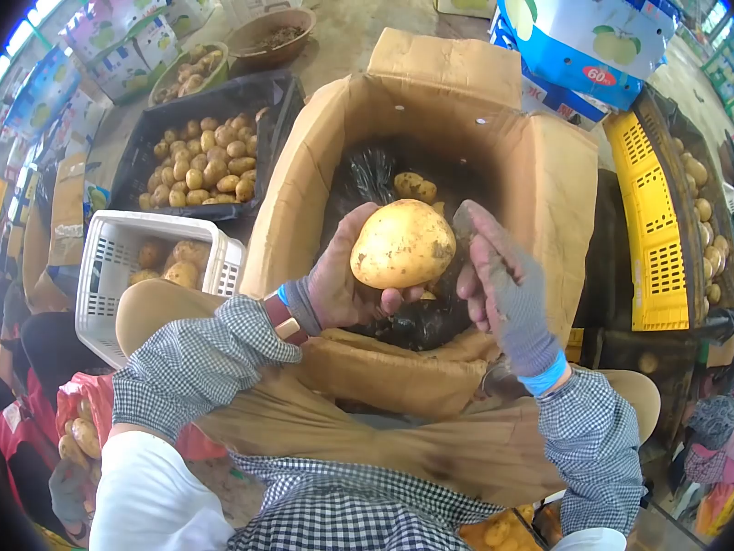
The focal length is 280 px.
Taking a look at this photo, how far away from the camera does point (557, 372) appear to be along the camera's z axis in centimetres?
20.5

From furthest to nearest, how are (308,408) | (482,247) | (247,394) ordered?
1. (308,408)
2. (247,394)
3. (482,247)

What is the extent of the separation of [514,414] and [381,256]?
0.896 feet

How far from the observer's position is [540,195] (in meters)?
0.348

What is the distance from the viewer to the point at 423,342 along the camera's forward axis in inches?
19.21

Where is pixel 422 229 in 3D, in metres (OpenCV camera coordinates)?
(0.045, -0.038, 0.229)

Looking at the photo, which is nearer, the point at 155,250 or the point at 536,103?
the point at 536,103

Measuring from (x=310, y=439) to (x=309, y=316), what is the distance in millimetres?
200

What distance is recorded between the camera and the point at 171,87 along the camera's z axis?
2.249 ft

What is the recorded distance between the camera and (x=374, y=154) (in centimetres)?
54.0

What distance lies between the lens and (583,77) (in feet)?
1.130

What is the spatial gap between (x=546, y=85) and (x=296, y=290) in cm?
67.0

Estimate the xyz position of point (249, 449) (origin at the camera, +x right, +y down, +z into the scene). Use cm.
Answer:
(-17.3, 25.3, 32.9)

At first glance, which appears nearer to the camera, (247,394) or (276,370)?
(247,394)

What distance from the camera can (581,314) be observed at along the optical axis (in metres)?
0.536

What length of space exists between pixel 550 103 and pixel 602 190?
0.835 ft

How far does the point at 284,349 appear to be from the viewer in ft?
0.847

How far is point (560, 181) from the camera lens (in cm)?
34.6

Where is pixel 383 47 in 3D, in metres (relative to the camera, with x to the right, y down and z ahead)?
(0.024, -0.421, 0.397)

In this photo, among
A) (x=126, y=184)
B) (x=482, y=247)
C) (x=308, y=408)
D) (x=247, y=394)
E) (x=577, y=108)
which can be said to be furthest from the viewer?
(x=126, y=184)

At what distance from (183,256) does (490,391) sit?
0.782m

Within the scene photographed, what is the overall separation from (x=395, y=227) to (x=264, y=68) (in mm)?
1060
